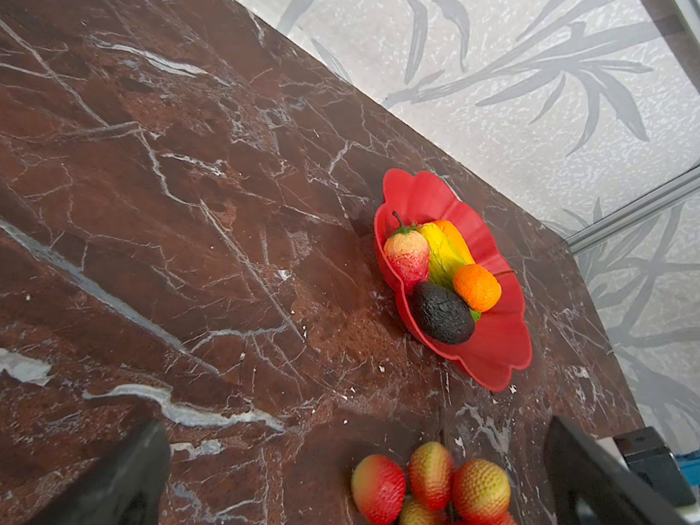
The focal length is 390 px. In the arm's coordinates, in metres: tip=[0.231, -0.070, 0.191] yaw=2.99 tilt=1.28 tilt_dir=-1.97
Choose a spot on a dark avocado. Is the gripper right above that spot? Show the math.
Dark avocado: pixel (440, 310)
Going straight down, the gripper lands at: (128, 522)
Gap right in the picture ≈ 0.226 m
Gap up in the picture ≈ 0.169 m
Picture right, in the arm's axes = (cos(yaw), sin(yaw)) = (cos(2.99), sin(2.99)) = (-0.989, 0.151)
Picture up, in the arm's axes = (-sin(yaw), cos(yaw)) = (-0.151, -0.989)
Move = gap right × picture right + gap up × picture up = 0.226 × (-0.989, 0.151) + 0.169 × (-0.151, -0.989) = (-0.249, -0.133) m
Goal = tip + move = (0.231, -0.070) + (-0.249, -0.133) = (-0.018, -0.203) m
Length of the move = √((-0.249)² + (-0.133)²) = 0.282 m
Lined up (within 0.02 m)? 0.282 ≥ 0.02, so no
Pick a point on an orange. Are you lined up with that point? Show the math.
Orange: pixel (475, 283)
Going straight down, the gripper lands at: (128, 522)
Gap right in the picture ≈ 0.285 m
Gap up in the picture ≈ 0.215 m
Picture right, in the arm's axes = (cos(yaw), sin(yaw)) = (cos(2.99), sin(2.99)) = (-0.989, 0.151)
Picture up, in the arm's axes = (-sin(yaw), cos(yaw)) = (-0.151, -0.989)
Move = gap right × picture right + gap up × picture up = 0.285 × (-0.989, 0.151) + 0.215 × (-0.151, -0.989) = (-0.314, -0.170) m
Goal = tip + move = (0.231, -0.070) + (-0.314, -0.170) = (-0.083, -0.240) m
Length of the move = √((-0.314)² + (-0.170)²) = 0.357 m
Lined up (within 0.02 m)? 0.357 ≥ 0.02, so no
